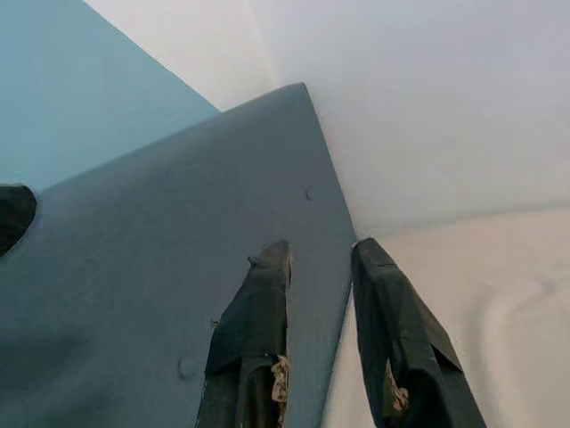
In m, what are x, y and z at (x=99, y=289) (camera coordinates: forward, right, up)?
(0.271, -0.137, -0.060)

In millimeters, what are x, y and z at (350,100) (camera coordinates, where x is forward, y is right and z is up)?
(872, 160, 259)

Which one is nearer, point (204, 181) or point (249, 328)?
point (249, 328)

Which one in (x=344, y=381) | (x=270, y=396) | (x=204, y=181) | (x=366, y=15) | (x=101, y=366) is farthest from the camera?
(x=366, y=15)

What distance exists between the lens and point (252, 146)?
20.54 inches

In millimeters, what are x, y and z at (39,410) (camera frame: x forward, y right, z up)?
(224, -149, -124)

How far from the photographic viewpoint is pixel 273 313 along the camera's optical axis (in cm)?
7.1

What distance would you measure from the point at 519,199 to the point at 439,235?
0.644 ft

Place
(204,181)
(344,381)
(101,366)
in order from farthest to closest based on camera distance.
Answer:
(344,381)
(204,181)
(101,366)

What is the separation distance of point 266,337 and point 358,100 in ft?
2.846

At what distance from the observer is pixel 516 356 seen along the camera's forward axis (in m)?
0.544

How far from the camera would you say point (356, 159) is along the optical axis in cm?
92.4

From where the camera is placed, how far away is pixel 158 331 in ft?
1.024

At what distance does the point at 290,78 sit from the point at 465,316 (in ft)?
2.130

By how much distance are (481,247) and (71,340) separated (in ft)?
2.676

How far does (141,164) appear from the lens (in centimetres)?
33.3

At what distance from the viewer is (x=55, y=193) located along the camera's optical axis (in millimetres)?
257

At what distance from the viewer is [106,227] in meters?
0.286

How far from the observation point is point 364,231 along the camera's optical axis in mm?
999

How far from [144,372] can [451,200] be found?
0.810 metres

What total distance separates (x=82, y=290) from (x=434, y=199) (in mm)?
829

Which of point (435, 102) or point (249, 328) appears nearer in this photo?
point (249, 328)

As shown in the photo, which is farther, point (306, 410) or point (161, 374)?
point (306, 410)
